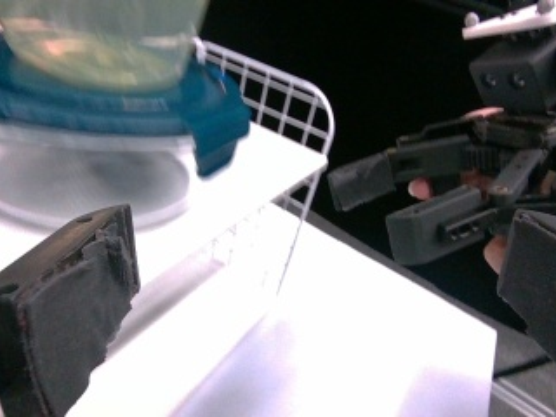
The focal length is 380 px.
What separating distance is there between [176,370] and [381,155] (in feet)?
0.844

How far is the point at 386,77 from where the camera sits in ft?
3.657

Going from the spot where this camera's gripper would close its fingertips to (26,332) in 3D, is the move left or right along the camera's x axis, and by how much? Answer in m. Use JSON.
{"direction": "left", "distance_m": 0.049}

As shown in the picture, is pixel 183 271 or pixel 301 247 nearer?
pixel 183 271

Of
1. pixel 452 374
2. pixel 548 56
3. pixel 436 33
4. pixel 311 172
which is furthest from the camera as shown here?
pixel 436 33

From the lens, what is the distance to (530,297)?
80 millimetres

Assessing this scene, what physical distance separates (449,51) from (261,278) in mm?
875

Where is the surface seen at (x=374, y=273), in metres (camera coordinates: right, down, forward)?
(0.140, 0.094, 0.543)

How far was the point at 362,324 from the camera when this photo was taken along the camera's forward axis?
45.6 centimetres

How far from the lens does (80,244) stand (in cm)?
7.2

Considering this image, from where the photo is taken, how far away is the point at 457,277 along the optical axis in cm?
137.7

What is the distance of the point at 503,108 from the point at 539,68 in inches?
1.33

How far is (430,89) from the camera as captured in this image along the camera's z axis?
105.8cm

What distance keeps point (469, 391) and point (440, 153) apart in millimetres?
327

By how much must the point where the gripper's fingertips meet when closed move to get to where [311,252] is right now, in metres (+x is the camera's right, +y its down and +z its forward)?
(0.038, 0.057, 0.433)

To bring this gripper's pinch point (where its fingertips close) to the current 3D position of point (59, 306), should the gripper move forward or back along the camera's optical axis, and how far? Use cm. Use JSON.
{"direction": "back", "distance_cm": 4.9}

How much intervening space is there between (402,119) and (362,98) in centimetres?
14.3

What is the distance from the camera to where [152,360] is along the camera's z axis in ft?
1.109

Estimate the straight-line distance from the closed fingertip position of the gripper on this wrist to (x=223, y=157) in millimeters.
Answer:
99

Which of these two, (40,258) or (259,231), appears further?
(259,231)

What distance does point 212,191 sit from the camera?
0.248 meters

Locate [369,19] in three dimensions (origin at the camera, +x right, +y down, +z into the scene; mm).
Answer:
(266, -550, 1091)

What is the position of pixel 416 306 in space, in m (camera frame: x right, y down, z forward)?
(0.187, 0.133, 0.505)

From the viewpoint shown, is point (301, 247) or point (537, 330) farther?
point (301, 247)

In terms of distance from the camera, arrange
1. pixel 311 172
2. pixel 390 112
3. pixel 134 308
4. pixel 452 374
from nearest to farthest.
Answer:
pixel 311 172, pixel 134 308, pixel 452 374, pixel 390 112

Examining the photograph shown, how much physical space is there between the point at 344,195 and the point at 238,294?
24.4 centimetres

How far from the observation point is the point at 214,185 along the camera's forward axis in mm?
257
